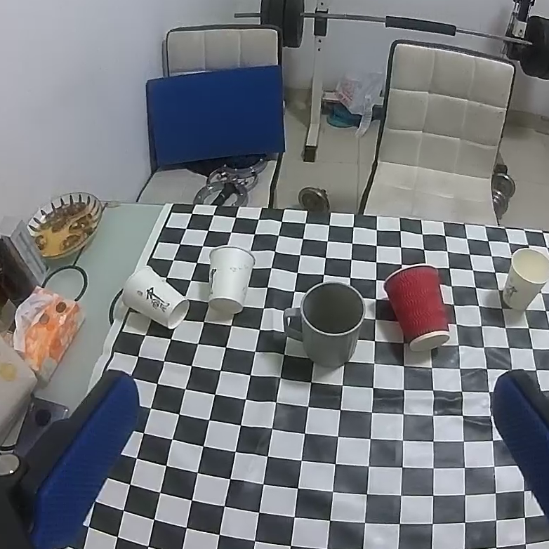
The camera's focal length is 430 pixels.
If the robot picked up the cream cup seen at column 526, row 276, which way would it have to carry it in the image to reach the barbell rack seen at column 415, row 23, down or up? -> up
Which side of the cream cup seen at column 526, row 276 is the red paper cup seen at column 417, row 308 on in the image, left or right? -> left
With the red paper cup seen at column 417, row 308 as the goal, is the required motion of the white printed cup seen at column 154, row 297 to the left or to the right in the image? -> right
